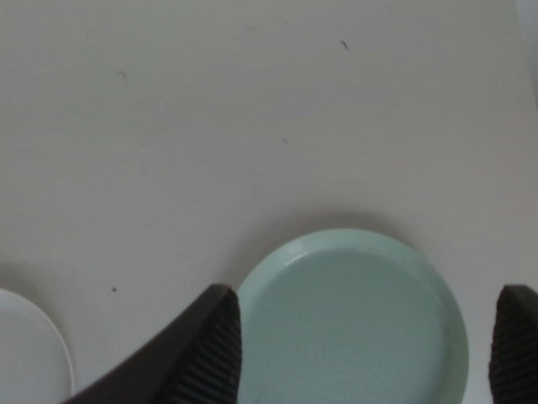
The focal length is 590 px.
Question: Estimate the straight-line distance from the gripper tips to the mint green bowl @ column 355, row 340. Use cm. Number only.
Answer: 36.2

